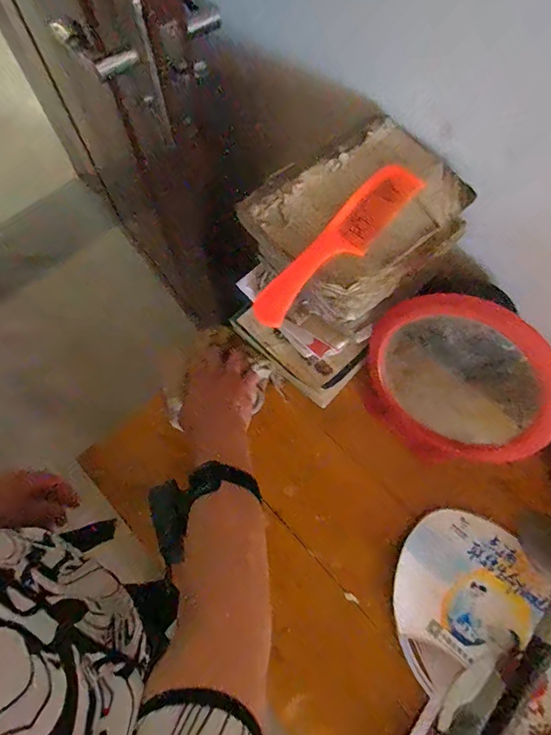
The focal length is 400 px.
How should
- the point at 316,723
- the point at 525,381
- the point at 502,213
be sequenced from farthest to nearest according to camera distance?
the point at 502,213 > the point at 316,723 > the point at 525,381

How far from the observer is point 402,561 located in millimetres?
475

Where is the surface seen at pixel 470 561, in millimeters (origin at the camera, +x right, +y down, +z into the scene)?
(233, 232, 483)

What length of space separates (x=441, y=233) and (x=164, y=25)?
1.161ft

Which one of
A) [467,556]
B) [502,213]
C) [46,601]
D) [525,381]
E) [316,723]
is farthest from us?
[502,213]

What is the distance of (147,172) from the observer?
0.526m

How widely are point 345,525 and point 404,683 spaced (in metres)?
0.169

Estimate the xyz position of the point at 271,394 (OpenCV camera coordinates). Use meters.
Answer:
(-0.005, 0.037, 0.560)

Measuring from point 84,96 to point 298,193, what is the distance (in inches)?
10.34

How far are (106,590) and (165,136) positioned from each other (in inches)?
19.83

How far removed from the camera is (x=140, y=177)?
0.527m

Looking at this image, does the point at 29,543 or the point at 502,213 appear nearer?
the point at 29,543

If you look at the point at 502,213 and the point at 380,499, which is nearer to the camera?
the point at 380,499

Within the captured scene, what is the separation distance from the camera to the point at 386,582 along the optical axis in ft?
1.546

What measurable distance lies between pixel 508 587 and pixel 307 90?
0.653m

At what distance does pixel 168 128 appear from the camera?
0.497 meters

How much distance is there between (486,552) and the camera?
48.8 centimetres

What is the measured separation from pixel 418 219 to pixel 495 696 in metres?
0.493

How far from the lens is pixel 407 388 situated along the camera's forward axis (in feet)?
1.639

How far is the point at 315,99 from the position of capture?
0.519 m

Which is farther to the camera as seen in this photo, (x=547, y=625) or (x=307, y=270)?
(x=547, y=625)

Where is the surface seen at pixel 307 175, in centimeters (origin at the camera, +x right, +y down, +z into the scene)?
(3.2, -19.4, 41.0)

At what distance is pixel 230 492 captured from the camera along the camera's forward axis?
35.9cm
